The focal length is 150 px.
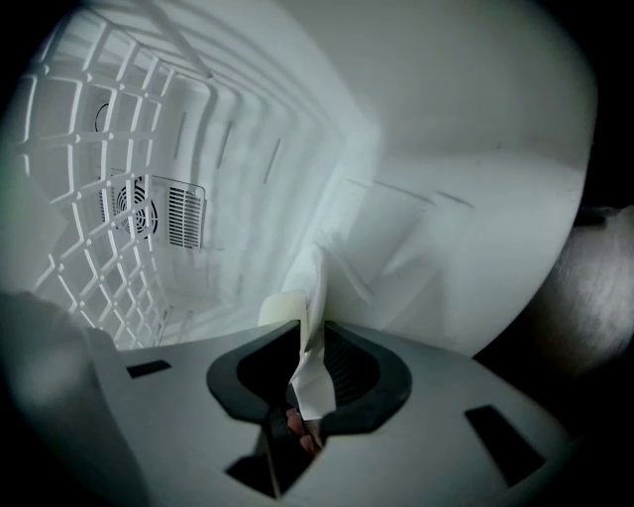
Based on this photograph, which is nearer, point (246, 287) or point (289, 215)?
point (289, 215)

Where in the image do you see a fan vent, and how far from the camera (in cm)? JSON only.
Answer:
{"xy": [183, 218], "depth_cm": 15.9}

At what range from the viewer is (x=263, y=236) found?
0.205m

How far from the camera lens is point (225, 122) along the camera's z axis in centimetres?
11.5

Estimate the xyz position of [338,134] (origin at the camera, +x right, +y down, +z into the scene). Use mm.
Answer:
(26, -138, 150)

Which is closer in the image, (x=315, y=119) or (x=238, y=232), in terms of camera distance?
(x=315, y=119)

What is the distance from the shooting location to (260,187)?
0.168 metres

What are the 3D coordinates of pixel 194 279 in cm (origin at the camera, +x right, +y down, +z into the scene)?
(-20.7, 4.9, 21.2)

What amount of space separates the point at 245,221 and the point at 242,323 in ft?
0.661

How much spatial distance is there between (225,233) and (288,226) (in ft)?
0.294

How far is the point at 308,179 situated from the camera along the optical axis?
0.581ft

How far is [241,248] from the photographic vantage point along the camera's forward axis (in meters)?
0.206

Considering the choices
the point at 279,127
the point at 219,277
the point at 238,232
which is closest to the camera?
the point at 279,127

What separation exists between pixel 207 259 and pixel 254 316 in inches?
5.92

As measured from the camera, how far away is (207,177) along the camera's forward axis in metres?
0.144

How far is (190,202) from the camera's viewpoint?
0.152 meters

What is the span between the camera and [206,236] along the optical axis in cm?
18.2

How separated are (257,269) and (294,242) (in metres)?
0.079

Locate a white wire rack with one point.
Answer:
[89,198]
